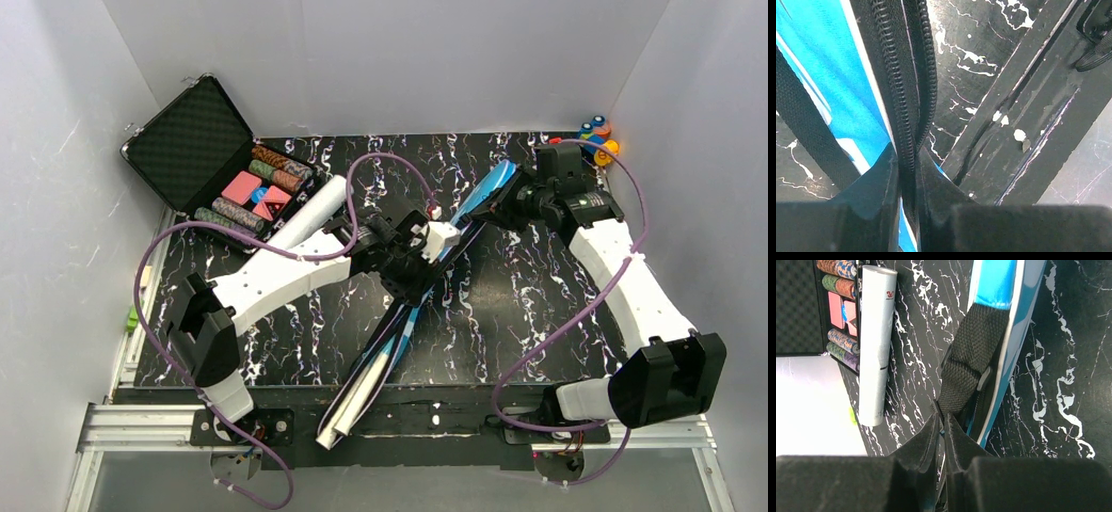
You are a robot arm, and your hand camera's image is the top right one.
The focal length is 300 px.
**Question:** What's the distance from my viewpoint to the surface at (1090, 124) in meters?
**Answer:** Roughly 0.393 metres from the viewpoint.

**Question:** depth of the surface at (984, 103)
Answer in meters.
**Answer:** The surface at (984, 103) sits about 0.325 metres away.

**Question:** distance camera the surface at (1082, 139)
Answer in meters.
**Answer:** Its depth is about 0.397 metres.

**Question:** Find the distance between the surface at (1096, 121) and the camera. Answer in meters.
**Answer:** 0.395 metres.

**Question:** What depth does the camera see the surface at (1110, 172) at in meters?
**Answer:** Estimated at 0.442 metres.

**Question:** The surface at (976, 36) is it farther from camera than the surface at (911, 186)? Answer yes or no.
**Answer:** Yes.

